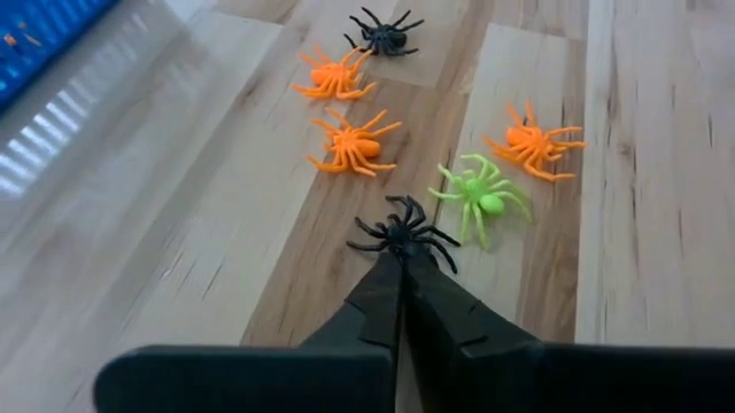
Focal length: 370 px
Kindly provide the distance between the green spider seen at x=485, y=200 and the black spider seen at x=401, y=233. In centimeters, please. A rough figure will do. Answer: 3 centimeters
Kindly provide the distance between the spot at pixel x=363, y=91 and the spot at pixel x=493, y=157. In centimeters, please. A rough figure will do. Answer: 6 centimeters
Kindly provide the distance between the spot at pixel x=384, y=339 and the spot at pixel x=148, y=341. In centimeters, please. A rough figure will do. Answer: 8 centimeters
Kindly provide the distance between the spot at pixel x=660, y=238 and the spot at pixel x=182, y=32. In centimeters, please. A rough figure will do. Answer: 20 centimeters
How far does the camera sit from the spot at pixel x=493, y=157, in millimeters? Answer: 133 millimeters
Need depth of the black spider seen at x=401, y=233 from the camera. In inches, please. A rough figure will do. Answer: 5 inches
